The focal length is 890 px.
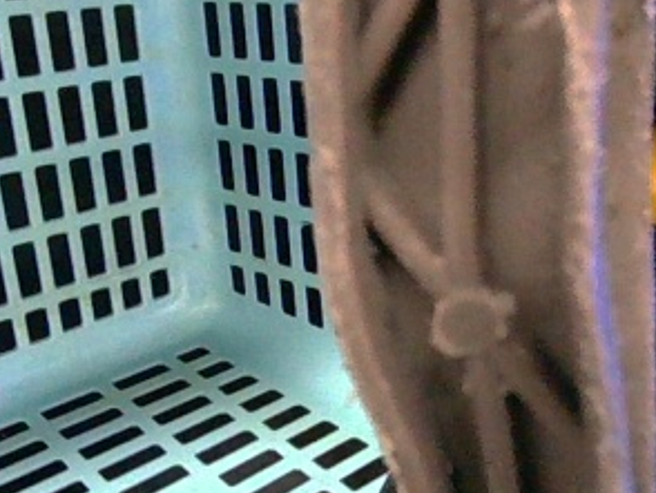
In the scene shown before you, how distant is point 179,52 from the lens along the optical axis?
34.0 centimetres

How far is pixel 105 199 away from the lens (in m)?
0.343

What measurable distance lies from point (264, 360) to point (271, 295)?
25mm

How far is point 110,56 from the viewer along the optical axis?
1.085 ft

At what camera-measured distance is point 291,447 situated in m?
0.301

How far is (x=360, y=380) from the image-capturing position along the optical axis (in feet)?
0.232

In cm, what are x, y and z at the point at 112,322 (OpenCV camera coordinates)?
(-8.3, 3.0, 35.5)

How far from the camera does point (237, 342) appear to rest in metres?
0.356

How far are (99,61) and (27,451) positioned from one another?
14.0 cm

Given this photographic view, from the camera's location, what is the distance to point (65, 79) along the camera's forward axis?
0.324 meters

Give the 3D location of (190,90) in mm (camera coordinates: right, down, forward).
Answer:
(-52, -59, 345)

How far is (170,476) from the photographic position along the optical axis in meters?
0.295

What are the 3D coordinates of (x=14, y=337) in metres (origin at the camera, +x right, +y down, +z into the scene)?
(-0.115, 0.034, 0.337)

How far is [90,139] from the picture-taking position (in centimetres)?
33.4
